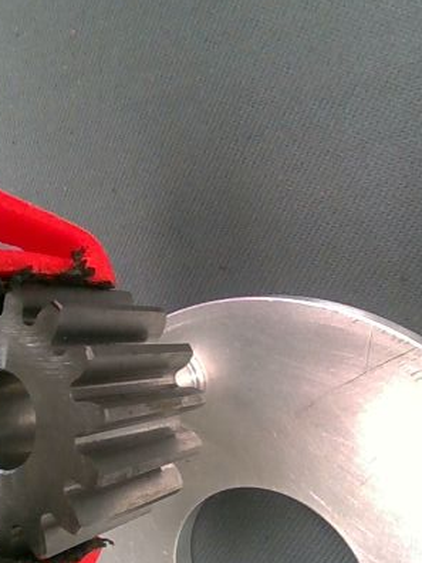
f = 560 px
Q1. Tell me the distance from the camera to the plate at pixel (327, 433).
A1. 0.117 metres

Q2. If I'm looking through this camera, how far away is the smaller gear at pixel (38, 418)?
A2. 0.078 metres

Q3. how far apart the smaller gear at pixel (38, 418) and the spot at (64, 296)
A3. 0.019 metres

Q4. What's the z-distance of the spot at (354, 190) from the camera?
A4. 0.119 metres

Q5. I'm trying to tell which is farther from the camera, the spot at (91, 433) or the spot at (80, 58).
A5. The spot at (80, 58)

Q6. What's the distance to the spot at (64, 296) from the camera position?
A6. 0.086 metres

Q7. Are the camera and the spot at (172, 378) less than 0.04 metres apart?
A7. No

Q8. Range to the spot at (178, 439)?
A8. 0.088 metres

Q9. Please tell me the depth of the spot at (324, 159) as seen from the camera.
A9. 0.122 metres

